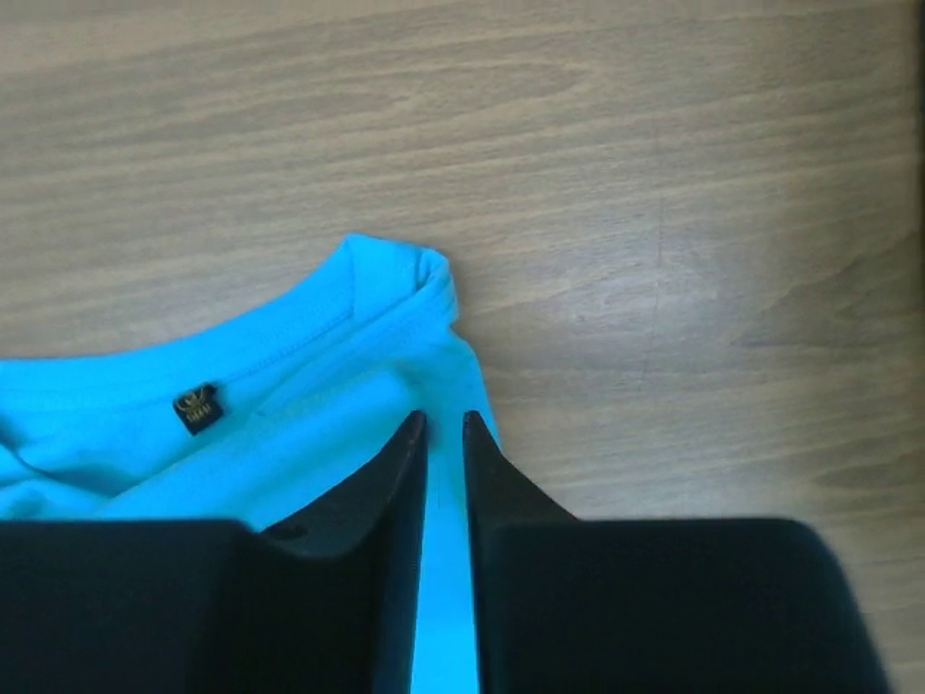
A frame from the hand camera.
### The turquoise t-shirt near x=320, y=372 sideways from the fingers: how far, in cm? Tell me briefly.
Estimate: 4.8 cm left.

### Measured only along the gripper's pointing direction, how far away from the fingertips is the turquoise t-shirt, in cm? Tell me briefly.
4.9 cm from the fingertips.

